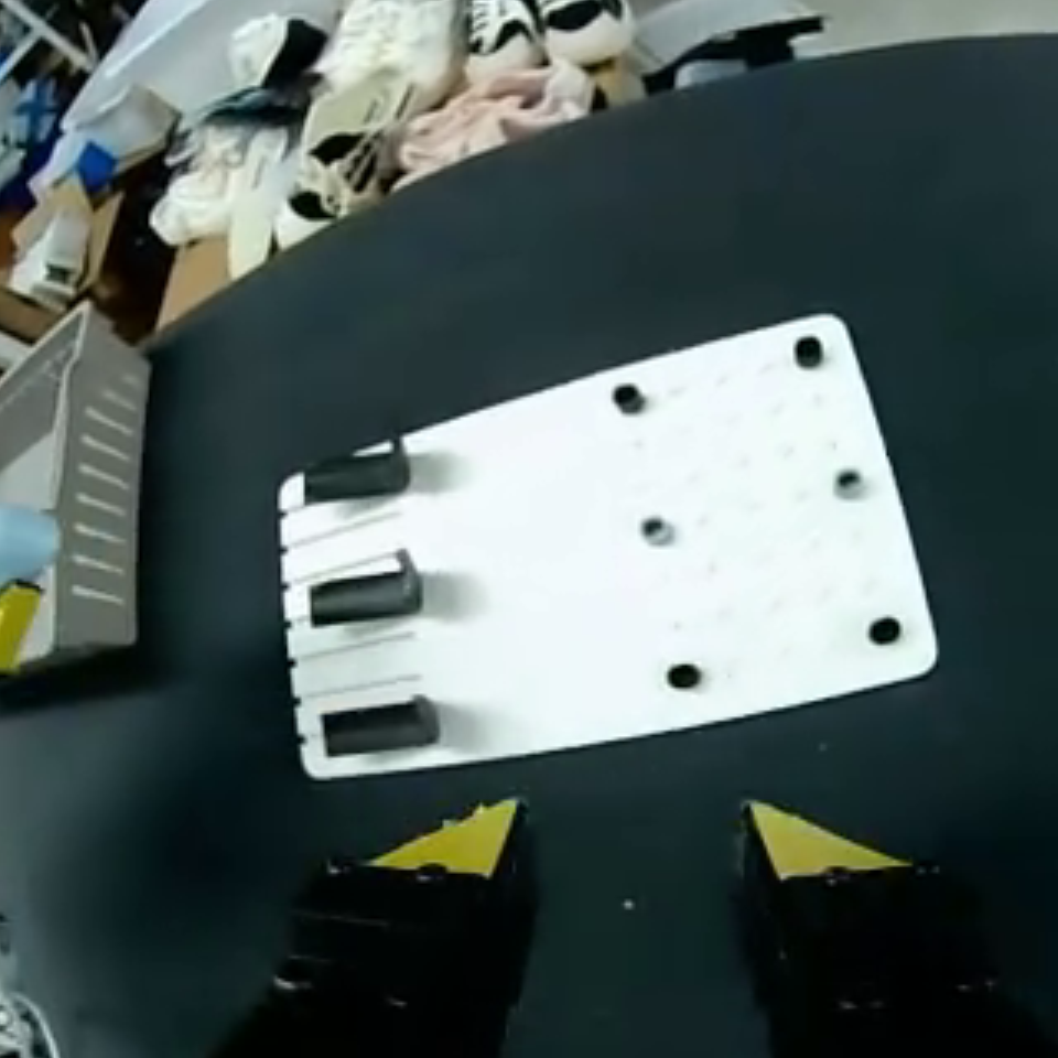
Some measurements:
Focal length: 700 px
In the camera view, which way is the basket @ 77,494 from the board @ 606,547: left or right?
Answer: Left.
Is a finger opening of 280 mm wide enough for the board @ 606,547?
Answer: Yes.
